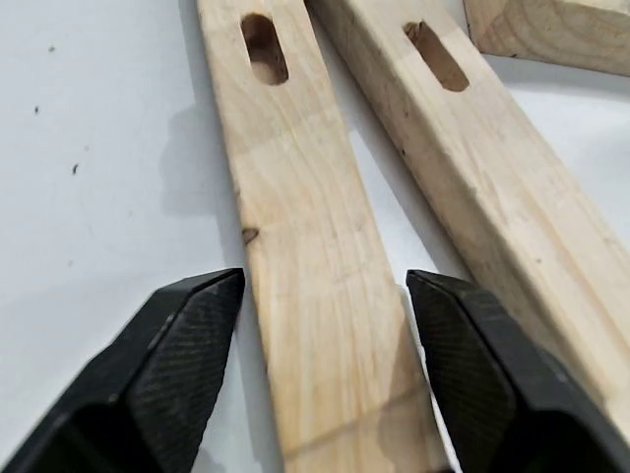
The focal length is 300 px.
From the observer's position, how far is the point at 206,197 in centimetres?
11.1

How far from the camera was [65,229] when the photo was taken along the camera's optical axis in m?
0.102

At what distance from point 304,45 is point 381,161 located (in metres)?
0.050

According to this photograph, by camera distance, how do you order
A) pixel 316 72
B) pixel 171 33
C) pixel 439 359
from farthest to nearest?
1. pixel 171 33
2. pixel 316 72
3. pixel 439 359

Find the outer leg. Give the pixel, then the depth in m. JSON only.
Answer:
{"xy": [304, 247], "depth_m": 0.087}

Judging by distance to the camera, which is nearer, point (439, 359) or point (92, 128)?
point (439, 359)

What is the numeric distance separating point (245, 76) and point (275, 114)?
0.018 meters

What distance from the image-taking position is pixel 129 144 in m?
0.114

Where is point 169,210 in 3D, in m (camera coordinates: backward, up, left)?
(-0.108, 0.017, 0.055)

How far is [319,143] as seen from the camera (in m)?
0.097

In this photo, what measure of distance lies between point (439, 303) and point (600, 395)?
0.164ft

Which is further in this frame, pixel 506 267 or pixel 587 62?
pixel 587 62

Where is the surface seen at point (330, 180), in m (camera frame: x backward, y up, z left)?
(-0.094, 0.024, -0.003)

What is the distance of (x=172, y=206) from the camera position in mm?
108

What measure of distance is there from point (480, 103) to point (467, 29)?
3.35 inches

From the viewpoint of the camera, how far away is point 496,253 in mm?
95

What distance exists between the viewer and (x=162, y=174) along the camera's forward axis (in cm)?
11.2

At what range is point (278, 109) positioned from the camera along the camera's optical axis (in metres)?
0.099
